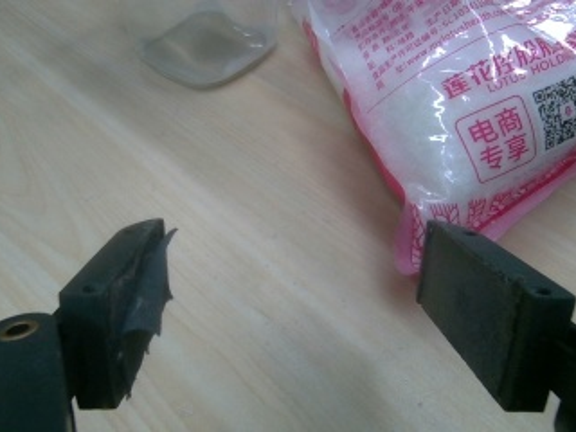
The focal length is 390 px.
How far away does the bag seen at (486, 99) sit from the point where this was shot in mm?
142 mm
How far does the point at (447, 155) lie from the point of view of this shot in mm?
140 mm
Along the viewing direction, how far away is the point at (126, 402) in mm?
123 mm
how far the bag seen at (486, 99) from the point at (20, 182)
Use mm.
196 mm
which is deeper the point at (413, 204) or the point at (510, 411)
The point at (413, 204)
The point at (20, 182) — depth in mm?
170 mm
